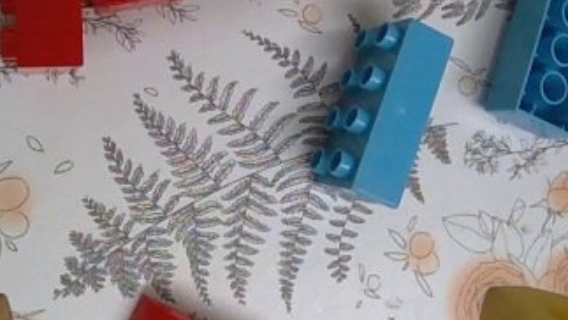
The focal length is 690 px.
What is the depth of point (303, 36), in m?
0.259
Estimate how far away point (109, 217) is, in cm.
23.3
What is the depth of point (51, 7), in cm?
20.2
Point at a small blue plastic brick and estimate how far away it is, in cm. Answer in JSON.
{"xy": [378, 120], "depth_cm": 23.0}
